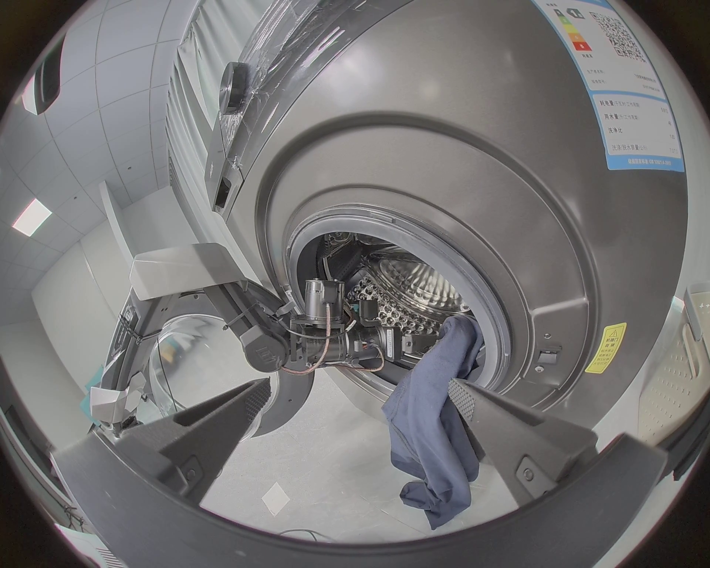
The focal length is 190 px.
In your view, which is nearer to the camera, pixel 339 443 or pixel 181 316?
pixel 181 316

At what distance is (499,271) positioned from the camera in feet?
0.366

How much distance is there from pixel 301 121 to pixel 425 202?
11.4cm

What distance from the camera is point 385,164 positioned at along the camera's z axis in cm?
11.7

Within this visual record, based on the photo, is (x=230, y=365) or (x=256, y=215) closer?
(x=256, y=215)

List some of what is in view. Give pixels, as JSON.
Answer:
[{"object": "hanging garment", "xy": [429, 429]}]

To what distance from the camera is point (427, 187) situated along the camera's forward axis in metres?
0.111

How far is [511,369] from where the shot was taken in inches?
5.52

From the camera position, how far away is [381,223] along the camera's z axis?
0.145 metres

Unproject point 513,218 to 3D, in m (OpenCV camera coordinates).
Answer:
(0.090, -0.037, 0.087)

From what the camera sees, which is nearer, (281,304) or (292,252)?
(292,252)

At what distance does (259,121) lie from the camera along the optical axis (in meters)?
0.137

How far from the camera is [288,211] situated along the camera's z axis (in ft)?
0.708

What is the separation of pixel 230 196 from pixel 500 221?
353 millimetres

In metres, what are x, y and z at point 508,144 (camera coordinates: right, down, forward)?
(0.074, -0.067, 0.064)

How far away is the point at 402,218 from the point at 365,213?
0.102ft

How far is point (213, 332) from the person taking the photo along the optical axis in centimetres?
31.3

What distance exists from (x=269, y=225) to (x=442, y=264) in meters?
0.240
